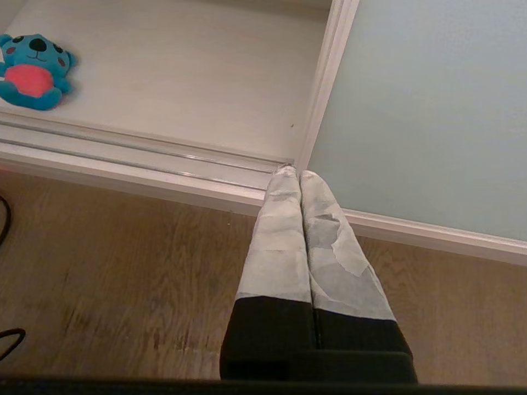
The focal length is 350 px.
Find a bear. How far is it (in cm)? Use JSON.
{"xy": [36, 65], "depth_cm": 70.6}
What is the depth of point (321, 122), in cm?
47.6
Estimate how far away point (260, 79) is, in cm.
82.0
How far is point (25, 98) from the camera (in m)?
0.704
